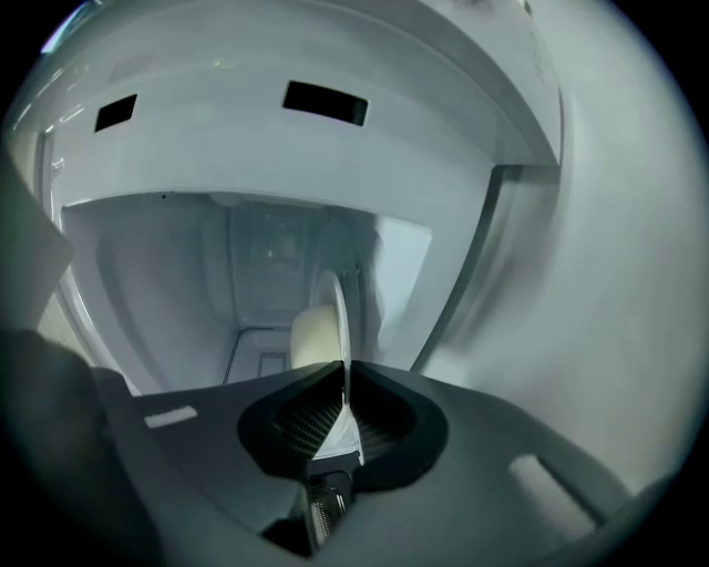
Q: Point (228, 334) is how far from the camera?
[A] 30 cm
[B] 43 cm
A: A
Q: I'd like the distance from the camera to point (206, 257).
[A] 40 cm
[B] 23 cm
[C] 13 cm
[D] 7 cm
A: B
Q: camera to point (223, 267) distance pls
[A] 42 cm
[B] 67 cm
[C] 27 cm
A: C
